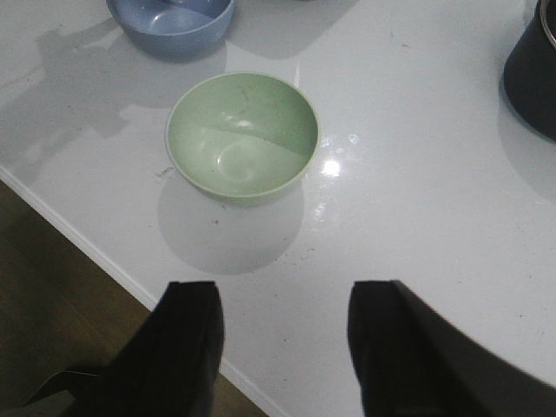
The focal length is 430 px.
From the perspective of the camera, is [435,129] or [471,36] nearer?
[435,129]

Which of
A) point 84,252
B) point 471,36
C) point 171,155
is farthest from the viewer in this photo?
point 471,36

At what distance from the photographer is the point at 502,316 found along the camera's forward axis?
361 millimetres

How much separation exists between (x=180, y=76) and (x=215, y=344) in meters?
0.421

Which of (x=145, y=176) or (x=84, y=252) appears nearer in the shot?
(x=84, y=252)

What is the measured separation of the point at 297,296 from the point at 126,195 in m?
0.186

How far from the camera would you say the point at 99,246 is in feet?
1.257

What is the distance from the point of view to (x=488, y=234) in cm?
39.6

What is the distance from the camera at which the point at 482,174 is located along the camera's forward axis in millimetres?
427

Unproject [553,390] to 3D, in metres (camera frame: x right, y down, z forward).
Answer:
(0.046, 0.032, 0.071)

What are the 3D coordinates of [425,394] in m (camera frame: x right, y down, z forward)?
(0.027, 0.035, 0.077)

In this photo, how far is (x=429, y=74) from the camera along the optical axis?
1.603ft

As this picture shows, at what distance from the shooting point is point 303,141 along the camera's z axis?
15.66 inches

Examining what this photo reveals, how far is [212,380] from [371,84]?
43.3cm

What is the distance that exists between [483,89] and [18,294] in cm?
111.5

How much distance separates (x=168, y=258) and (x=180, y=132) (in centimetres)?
11.3

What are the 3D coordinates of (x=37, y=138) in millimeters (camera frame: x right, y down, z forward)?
(-238, -60, 433)

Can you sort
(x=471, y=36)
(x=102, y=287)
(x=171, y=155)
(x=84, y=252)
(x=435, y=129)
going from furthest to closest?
(x=102, y=287) → (x=471, y=36) → (x=435, y=129) → (x=84, y=252) → (x=171, y=155)

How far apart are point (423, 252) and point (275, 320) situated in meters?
0.146

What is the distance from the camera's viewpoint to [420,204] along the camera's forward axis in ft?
1.342

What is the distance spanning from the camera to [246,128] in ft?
1.453

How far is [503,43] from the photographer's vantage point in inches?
20.26

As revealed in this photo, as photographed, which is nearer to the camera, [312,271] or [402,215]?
[312,271]
